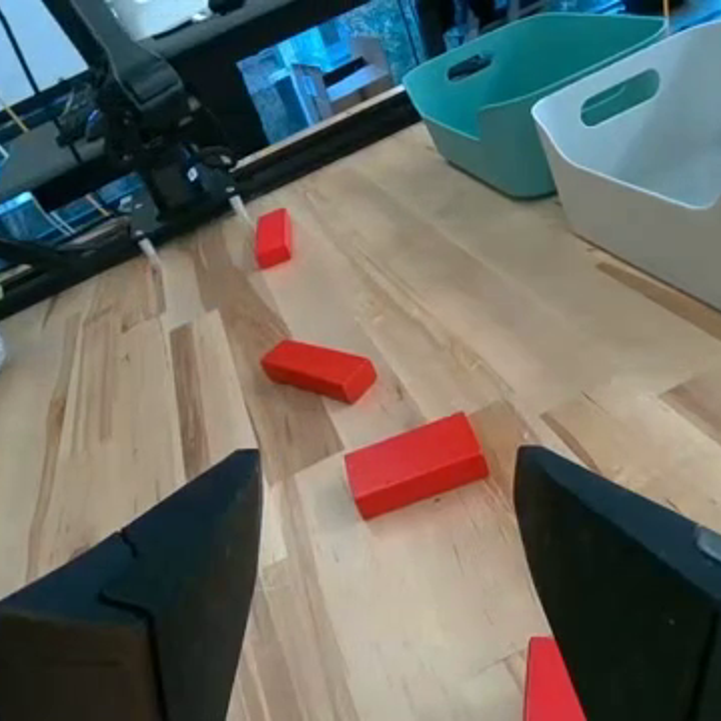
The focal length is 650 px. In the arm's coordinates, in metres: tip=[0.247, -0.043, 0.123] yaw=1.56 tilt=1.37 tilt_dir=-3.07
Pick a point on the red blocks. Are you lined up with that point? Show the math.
Red blocks: at (413, 461)
Spot straight below the gripper: below the picture
Offset right in the picture ≈ -0.021 m
Offset up in the picture ≈ 0.140 m
Picture right, in the arm's axes = (cos(yaw), sin(yaw)) = (cos(1.56), sin(1.56)) = (0.011, 1.000)
Picture up, in the arm's axes = (-sin(yaw), cos(yaw)) = (-1.000, 0.011)
Move = offset right × picture right + offset up × picture up = -0.021 × (0.011, 1.000) + 0.140 × (-1.000, 0.011) = (-0.140, -0.019) m
Goal = tip + move = (0.247, -0.043) + (-0.140, -0.019) = (0.107, -0.062) m
Distance to move = √((-0.140)² + (-0.019)²) = 0.141 m
Lined up (within 0.02 m)? 0.141 ≥ 0.02, so no
